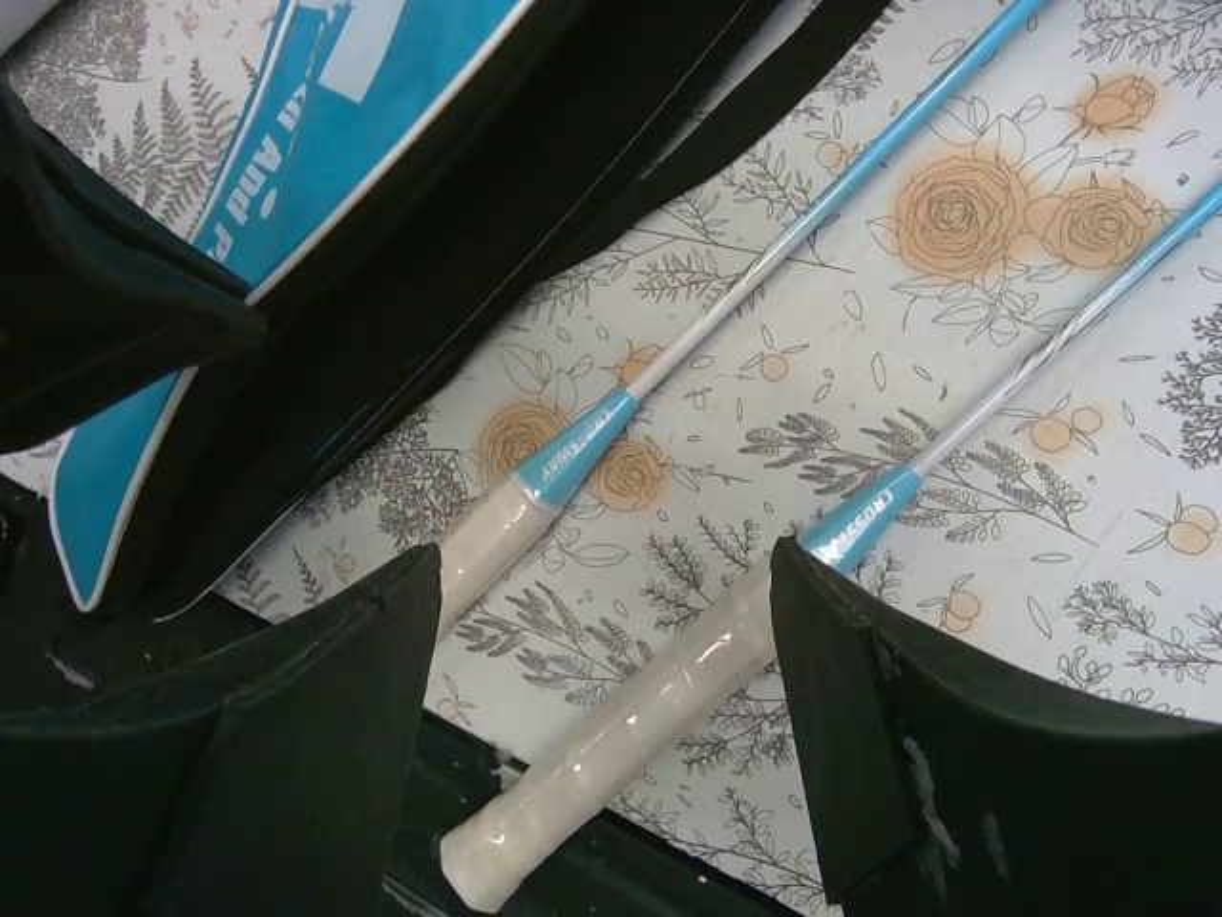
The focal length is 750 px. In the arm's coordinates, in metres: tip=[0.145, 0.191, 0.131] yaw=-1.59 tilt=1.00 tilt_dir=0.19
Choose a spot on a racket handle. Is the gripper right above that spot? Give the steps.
Racket handle: at (711, 658)
Going straight down, the gripper lands at: (718, 553)
Gap right in the picture ≈ 0.002 m
Gap up in the picture ≈ -0.033 m
Picture right, in the arm's axes = (cos(yaw), sin(yaw)) = (cos(-1.59), sin(-1.59)) = (-0.019, -1.000)
Picture up, in the arm's axes = (-sin(yaw), cos(yaw)) = (1.000, -0.019)
Move = gap right × picture right + gap up × picture up = 0.002 × (-0.019, -1.000) + (-0.033) × (1.000, -0.019) = (-0.033, -0.001) m
Goal = tip + move = (0.145, 0.191) + (-0.033, -0.001) = (0.112, 0.190) m
Length of the move = √((-0.033)² + (-0.001)²) = 0.033 m
Lined up (within 0.02 m)? 0.033 ≥ 0.02, so no
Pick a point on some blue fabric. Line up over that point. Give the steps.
Blue fabric: at (358, 67)
Going straight down, the gripper lands at: (718, 553)
Gap right in the picture ≈ -0.099 m
Gap up in the picture ≈ 0.154 m
Picture right, in the arm's axes = (cos(yaw), sin(yaw)) = (cos(-1.59), sin(-1.59)) = (-0.019, -1.000)
Picture up, in the arm's axes = (-sin(yaw), cos(yaw)) = (1.000, -0.019)
Move = gap right × picture right + gap up × picture up = -0.099 × (-0.019, -1.000) + 0.154 × (1.000, -0.019) = (0.156, 0.096) m
Goal = tip + move = (0.145, 0.191) + (0.156, 0.096) = (0.301, 0.287) m
Length of the move = √(0.156² + 0.096²) = 0.183 m
Already lined up (within 0.02 m)? 0.183 ≥ 0.02, so no
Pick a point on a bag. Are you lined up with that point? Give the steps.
Bag: at (531, 161)
Going straight down, the gripper lands at: (718, 553)
Gap right in the picture ≈ -0.064 m
Gap up in the picture ≈ 0.145 m
Picture right, in the arm's axes = (cos(yaw), sin(yaw)) = (cos(-1.59), sin(-1.59)) = (-0.019, -1.000)
Picture up, in the arm's axes = (-sin(yaw), cos(yaw)) = (1.000, -0.019)
Move = gap right × picture right + gap up × picture up = -0.064 × (-0.019, -1.000) + 0.145 × (1.000, -0.019) = (0.146, 0.061) m
Goal = tip + move = (0.145, 0.191) + (0.146, 0.061) = (0.291, 0.252) m
Length of the move = √(0.146² + 0.061²) = 0.158 m
Lined up (within 0.02 m)? 0.158 ≥ 0.02, so no
